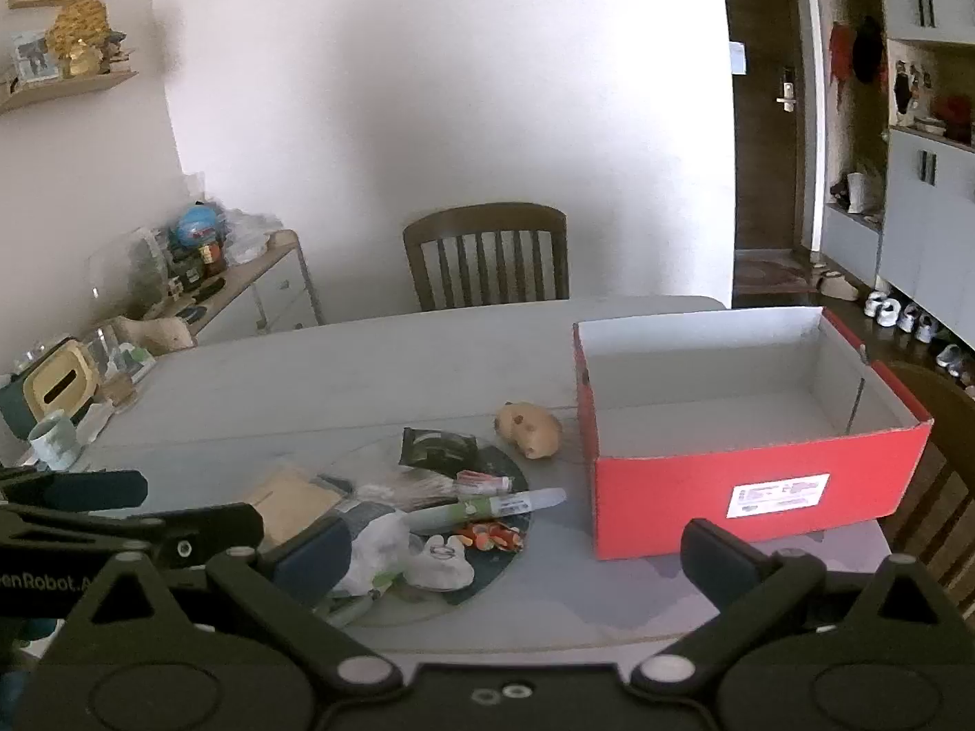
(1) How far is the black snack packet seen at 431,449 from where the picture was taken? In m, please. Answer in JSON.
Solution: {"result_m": 0.487}
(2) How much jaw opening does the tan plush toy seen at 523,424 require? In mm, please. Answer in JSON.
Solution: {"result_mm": 44}
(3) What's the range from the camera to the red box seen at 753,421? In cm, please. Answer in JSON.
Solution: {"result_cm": 50.5}
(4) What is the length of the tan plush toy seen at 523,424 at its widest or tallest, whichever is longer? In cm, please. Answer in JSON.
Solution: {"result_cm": 6.9}
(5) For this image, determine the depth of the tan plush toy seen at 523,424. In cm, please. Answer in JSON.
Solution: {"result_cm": 48.3}
